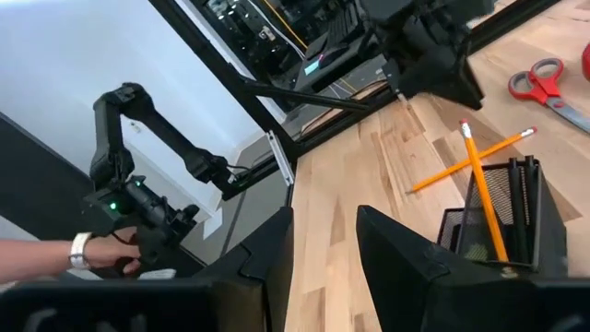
(1) How far does the hand have to reach forward to get level with the pencil located at [531, 130] (inches)?
Solution: 11.9
(2) Tell me whether the pencil located at [531, 130] is left or right of the end effector.
Solution: right
